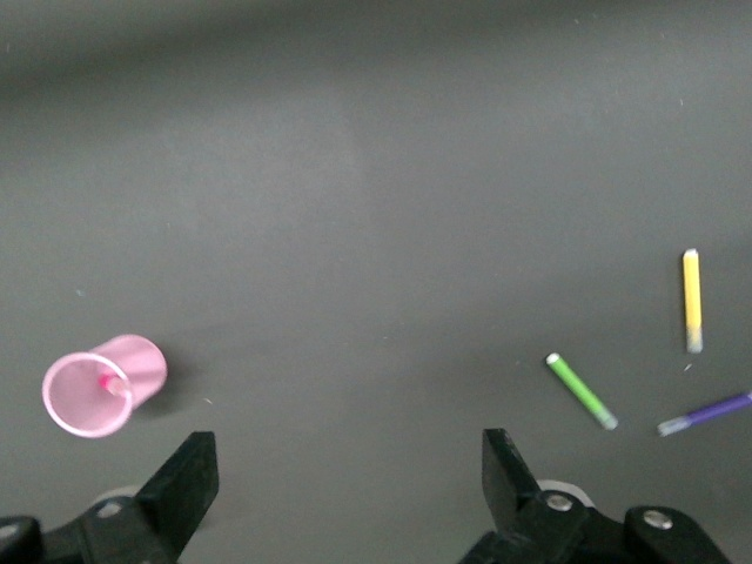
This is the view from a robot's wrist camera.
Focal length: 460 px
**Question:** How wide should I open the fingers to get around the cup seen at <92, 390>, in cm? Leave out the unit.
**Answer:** 8.7

